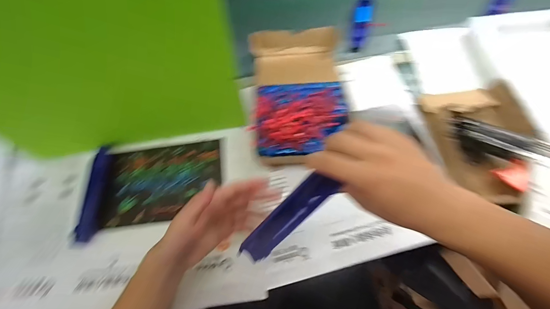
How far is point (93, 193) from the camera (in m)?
0.42
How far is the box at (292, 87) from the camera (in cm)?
48.6
